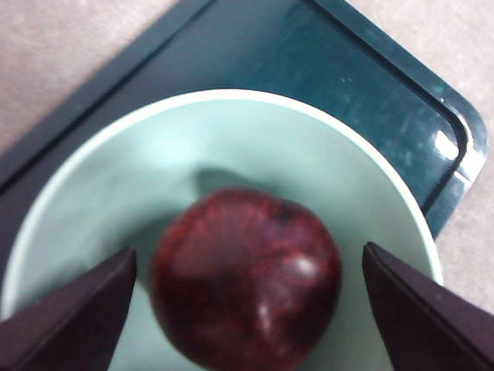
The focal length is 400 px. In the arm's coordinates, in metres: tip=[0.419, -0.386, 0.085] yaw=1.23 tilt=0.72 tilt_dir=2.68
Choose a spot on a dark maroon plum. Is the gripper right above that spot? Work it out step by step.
Dark maroon plum: at (244, 278)
Spot straight below the gripper: (254, 255)
Error right in the image ≈ -0.005 m
Error up in the image ≈ -0.008 m
Image right, in the arm's axes = (cos(yaw), sin(yaw)) = (cos(1.23), sin(1.23)) = (0.334, 0.942)
Image up, in the arm's axes = (-sin(yaw), cos(yaw)) = (-0.942, 0.334)
Move = error right × image right + error up × image up = -0.005 × (0.334, 0.942) + (-0.008) × (-0.942, 0.334) = (0.006, -0.007) m
Target = tip + move = (0.419, -0.386) + (0.006, -0.007) = (0.425, -0.393) m
Length of the move = √(0.006² + (-0.007)²) = 0.009 m
Lined up (within 0.02 m)? 0.009 < 0.02, so yes
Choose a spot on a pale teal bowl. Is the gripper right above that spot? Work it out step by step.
Pale teal bowl: at (120, 185)
Spot straight below the gripper: (254, 255)
Error right in the image ≈ -0.045 m
Error up in the image ≈ 0.025 m
Image right, in the arm's axes = (cos(yaw), sin(yaw)) = (cos(1.23), sin(1.23)) = (0.334, 0.942)
Image up, in the arm's axes = (-sin(yaw), cos(yaw)) = (-0.942, 0.334)
Move = error right × image right + error up × image up = -0.045 × (0.334, 0.942) + 0.025 × (-0.942, 0.334) = (-0.039, -0.034) m
Target = tip + move = (0.419, -0.386) + (-0.039, -0.034) = (0.380, -0.420) m
Length of the move = √((-0.039)² + (-0.034)²) = 0.052 m
Lined up (within 0.02 m)? 0.052 ≥ 0.02, so no
